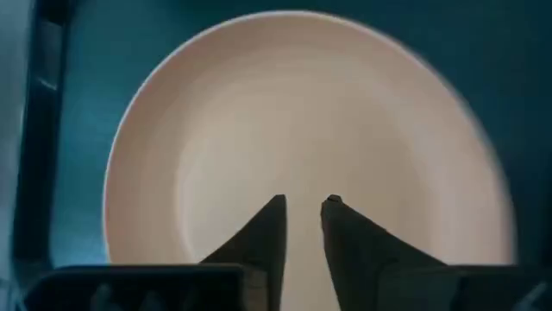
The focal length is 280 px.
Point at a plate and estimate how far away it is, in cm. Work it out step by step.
Pixel: (290, 106)
Edges: (109, 160), (495, 160)
Apparent size = 495 − 109 = 386 px
True size ≈ 20.7 cm
Distance from the camera = focal length × true size / apparent size = 280 × 20.7 / 386 = 15.0 cm
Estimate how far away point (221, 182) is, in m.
0.177
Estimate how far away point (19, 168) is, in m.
0.248
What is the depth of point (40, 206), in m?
0.241
